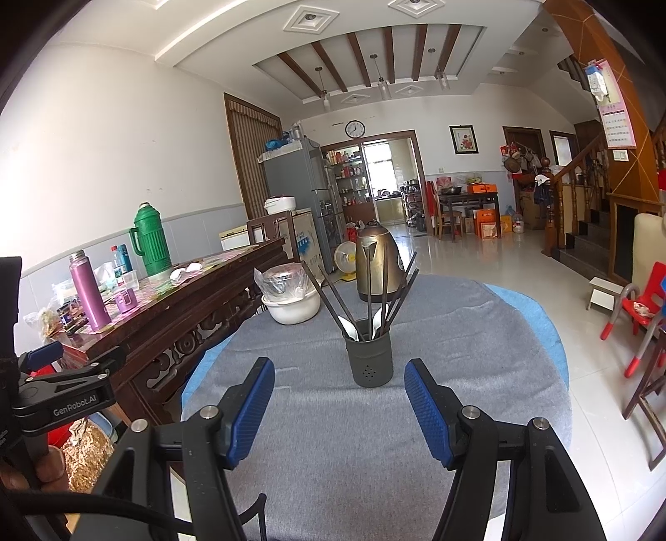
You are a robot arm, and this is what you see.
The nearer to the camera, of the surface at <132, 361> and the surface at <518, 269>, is the surface at <132, 361>.
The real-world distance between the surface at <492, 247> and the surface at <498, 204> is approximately 0.89 metres.
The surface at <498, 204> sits 3.26 metres from the camera.
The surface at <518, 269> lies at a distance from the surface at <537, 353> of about 2.37 metres.
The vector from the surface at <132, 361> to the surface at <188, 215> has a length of 1.73 metres.
